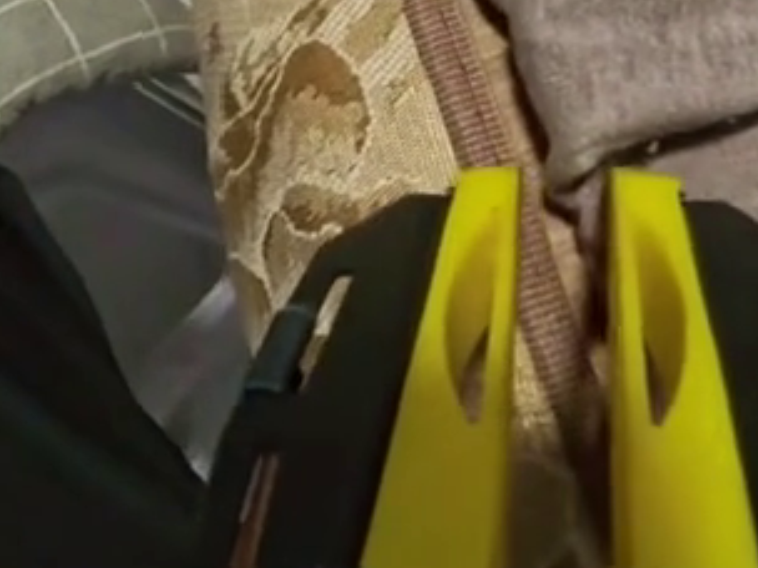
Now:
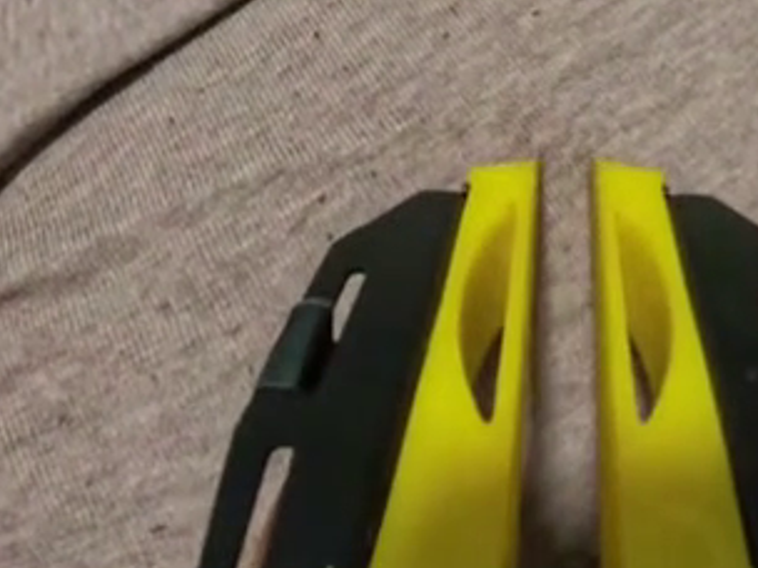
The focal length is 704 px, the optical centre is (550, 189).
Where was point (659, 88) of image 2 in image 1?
out of view
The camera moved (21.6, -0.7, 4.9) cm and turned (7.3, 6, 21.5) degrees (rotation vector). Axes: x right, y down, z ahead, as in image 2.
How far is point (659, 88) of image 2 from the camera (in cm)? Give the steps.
Same point in image 1: out of view, so can't triangulate
Depth by eye ≈ 21.1 cm
